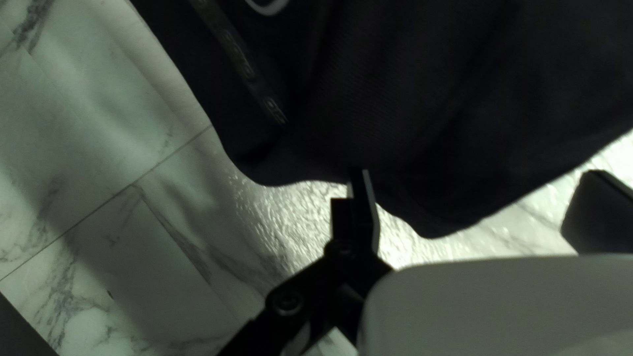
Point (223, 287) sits 0.226 metres from the camera.
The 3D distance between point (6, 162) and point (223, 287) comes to 0.160 metres.
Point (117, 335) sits 0.257 metres from the camera.
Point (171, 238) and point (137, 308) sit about 0.066 metres from each other.
